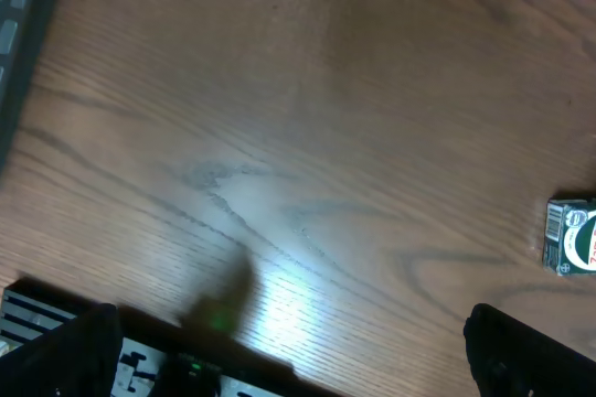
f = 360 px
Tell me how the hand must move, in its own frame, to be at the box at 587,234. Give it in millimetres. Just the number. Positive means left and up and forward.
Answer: [-254, -87, 187]
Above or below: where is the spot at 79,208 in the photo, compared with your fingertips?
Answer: Above
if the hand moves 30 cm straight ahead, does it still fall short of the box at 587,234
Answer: No
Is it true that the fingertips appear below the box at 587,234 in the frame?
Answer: Yes
